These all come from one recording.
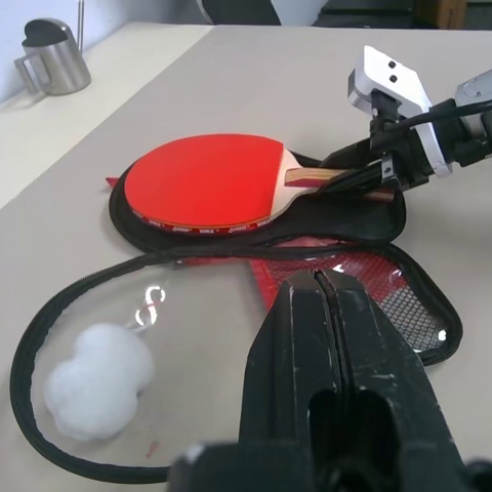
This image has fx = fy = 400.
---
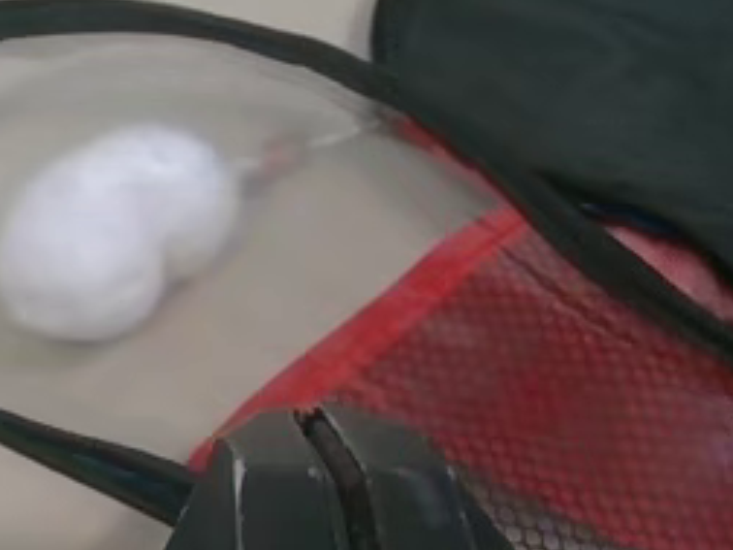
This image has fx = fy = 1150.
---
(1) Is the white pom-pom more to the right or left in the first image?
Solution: Left.
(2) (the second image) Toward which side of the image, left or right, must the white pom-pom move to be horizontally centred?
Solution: Right.
